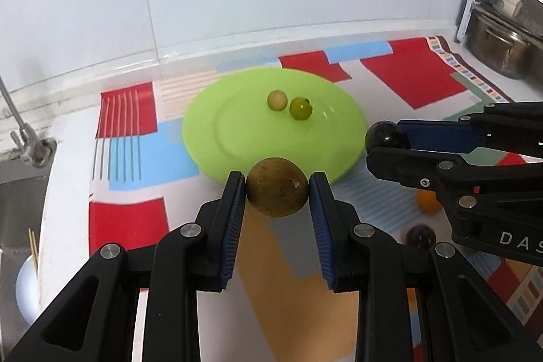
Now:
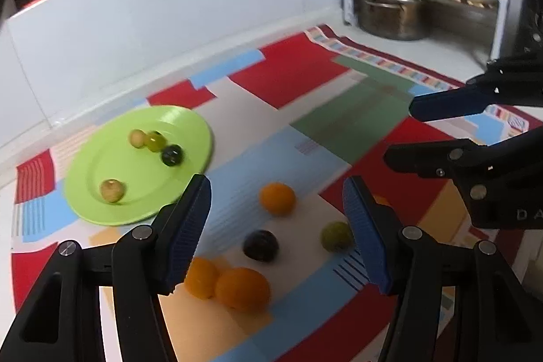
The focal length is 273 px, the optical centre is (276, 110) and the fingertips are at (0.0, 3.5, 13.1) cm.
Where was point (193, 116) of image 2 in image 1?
[341, 93]
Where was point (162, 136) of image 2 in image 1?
[310, 105]
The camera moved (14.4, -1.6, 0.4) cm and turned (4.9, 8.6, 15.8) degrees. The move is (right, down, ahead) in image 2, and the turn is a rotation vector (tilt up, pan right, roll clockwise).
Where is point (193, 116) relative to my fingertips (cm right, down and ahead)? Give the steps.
Same point in image 1: (341, 93)
Lens distortion: small
With the camera's turn undone = (341, 93) rotated by (-4.9, -8.6, -15.8) degrees = (296, 105)
Parallax in x = 296 − 193 = 103 px
Pixels from centre = 296 − 276 = 20 px
Depth = (focal length × move right − pixels from centre × move ahead) ÷ parallax = (273 × 14.4 − 20 × 0.4) ÷ 103 = (3931.2 − 8) ÷ 103 = 3923.2 ÷ 103 = 38.1 cm
Right of the camera ≈ -12.0 cm
Down from the camera ≈ 0.9 cm
From the fingertips = (right, down, depth) − fingertips = (-12.0, 0.9, 38.1) − (0.0, 3.5, 13.1) = (-12.0, -2.6, 25.0) cm
Would the fingertips close on that exact spot? no
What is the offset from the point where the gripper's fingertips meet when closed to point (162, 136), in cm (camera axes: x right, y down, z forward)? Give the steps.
Same point in image 1: (310, 105)
Lens distortion: too large to triangulate
Estimated depth ≈ 33.7 cm
Right of the camera ≈ -15.1 cm
Down from the camera ≈ 3.5 cm
From the fingertips = (right, down, depth) − fingertips = (-15.1, 3.5, 33.7) − (0.0, 3.5, 13.1) = (-15.1, 0.0, 20.6) cm
Would the fingertips close on that exact spot? no
